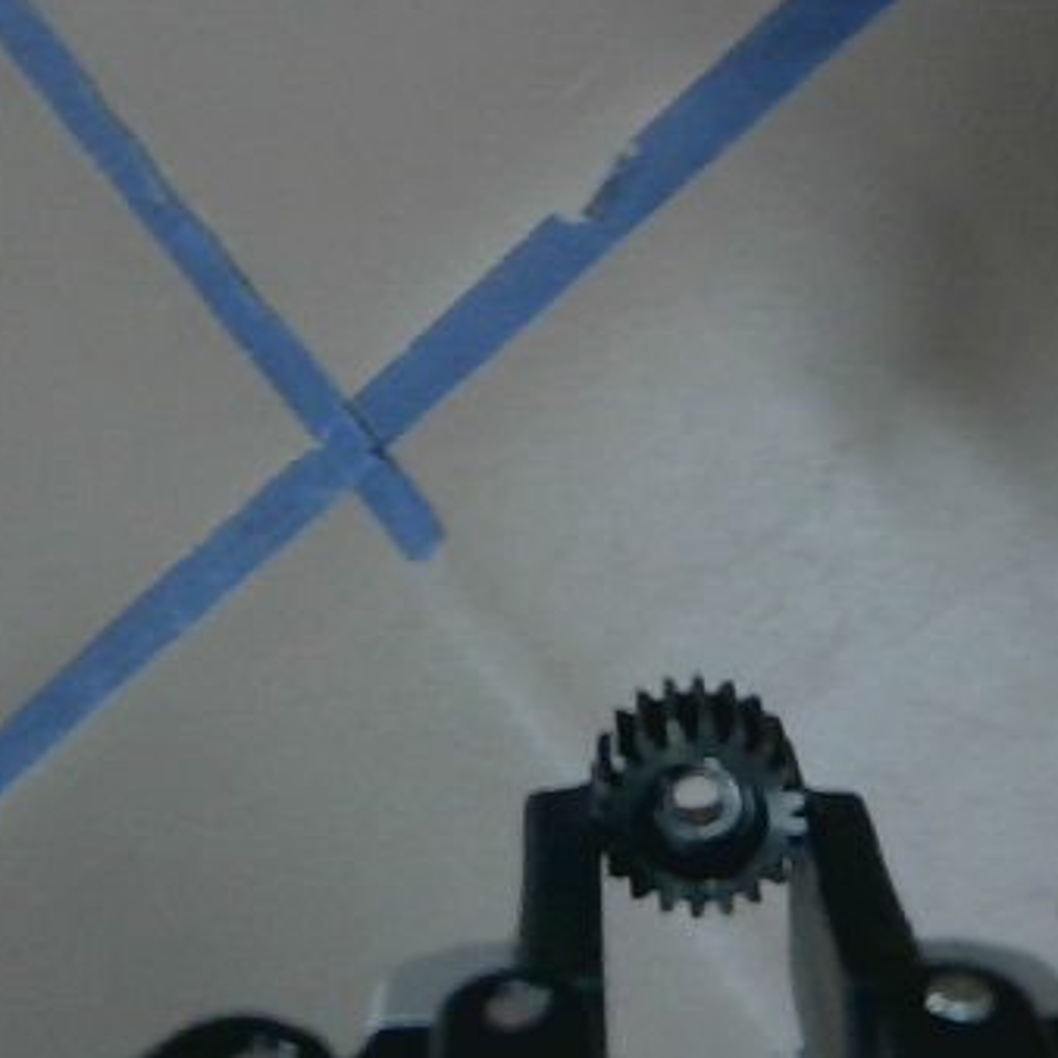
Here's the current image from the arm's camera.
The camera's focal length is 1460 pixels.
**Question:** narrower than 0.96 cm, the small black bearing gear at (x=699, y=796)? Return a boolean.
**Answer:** False

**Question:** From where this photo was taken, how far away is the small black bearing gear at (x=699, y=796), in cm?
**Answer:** 15.3 cm

